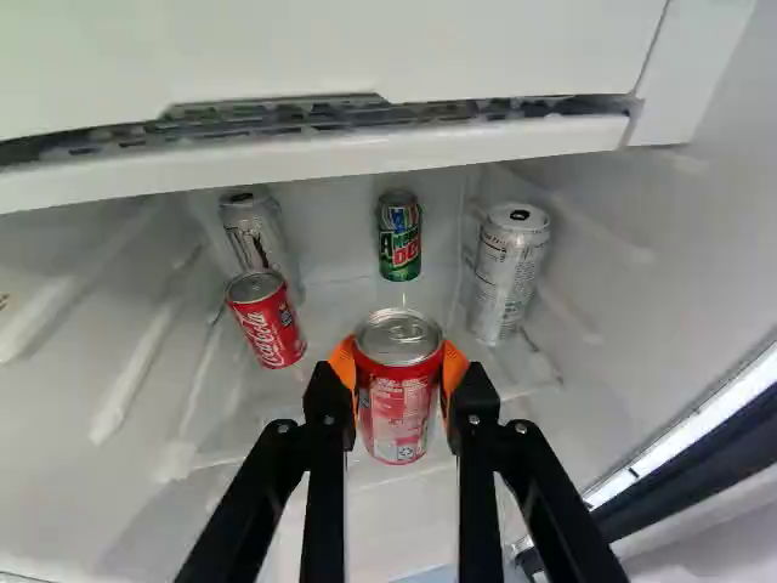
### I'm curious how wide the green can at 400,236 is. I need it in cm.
6.1 cm.

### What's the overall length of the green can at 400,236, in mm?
135 mm.

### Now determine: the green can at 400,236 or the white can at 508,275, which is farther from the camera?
The green can.

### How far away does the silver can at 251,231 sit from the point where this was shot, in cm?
32.8 cm.

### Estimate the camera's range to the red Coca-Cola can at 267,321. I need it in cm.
29.2 cm.

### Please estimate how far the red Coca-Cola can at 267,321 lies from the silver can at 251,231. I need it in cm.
11.2 cm.

